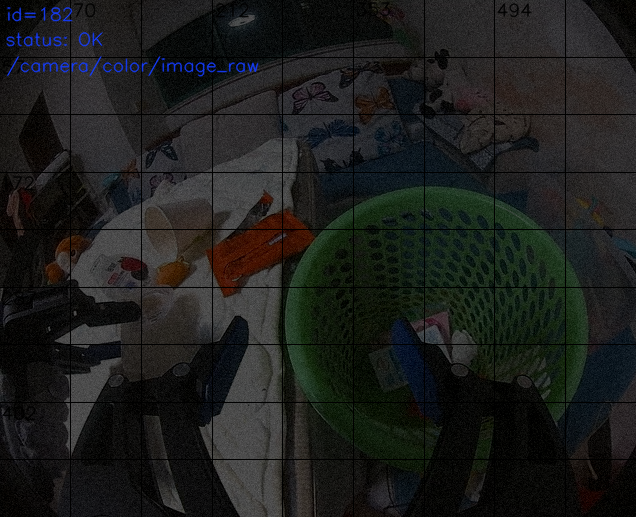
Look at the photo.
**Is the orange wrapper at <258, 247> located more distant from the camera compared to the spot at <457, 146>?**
No

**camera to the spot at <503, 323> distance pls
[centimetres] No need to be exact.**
24

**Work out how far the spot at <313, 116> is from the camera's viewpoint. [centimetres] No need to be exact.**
99

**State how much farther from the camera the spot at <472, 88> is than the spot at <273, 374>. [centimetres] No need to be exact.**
55

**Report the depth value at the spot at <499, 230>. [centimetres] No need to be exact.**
22

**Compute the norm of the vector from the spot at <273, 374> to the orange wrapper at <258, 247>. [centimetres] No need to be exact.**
13

